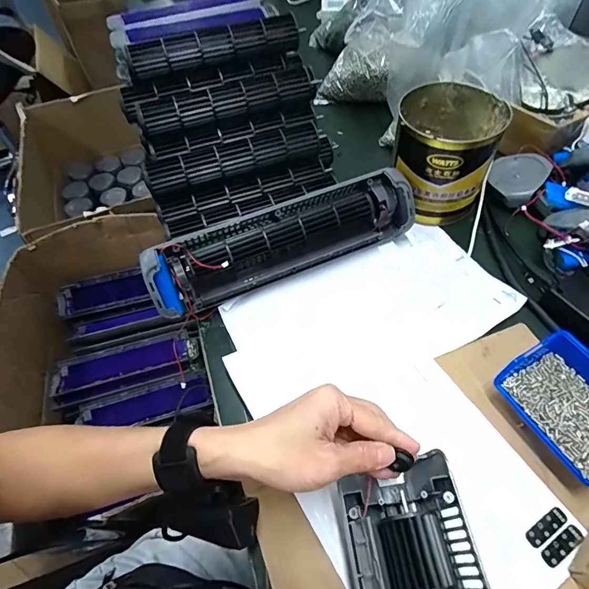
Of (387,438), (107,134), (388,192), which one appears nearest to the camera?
(387,438)

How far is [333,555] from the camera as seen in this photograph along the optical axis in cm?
30.8

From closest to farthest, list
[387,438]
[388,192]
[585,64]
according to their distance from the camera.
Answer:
[387,438]
[388,192]
[585,64]

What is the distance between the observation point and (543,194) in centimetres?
48.1

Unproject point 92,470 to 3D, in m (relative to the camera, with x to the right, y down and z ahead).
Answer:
(-0.146, 0.127, 0.284)

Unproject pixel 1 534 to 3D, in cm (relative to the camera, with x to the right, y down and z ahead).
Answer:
(-29.8, 24.4, 40.0)

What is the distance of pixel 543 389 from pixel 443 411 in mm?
89

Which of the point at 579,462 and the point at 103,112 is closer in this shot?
the point at 579,462

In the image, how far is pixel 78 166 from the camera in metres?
1.076

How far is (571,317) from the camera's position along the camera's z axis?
39.7cm

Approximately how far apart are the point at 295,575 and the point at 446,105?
20.93 inches

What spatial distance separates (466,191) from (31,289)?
2.647 feet

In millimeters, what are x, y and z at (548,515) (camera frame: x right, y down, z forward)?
(206, 179, 319)

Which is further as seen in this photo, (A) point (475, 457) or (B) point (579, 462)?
(A) point (475, 457)

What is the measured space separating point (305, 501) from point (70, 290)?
2.390 ft

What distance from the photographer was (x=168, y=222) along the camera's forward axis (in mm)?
495

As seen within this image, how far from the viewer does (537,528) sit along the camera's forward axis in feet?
1.033

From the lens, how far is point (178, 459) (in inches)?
10.72

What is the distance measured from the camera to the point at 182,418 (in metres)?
0.291

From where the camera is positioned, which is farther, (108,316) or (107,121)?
(107,121)

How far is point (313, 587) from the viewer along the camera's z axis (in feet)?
0.987

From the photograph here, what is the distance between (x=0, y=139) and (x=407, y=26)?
1.343 meters

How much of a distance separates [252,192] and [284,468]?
0.355 meters
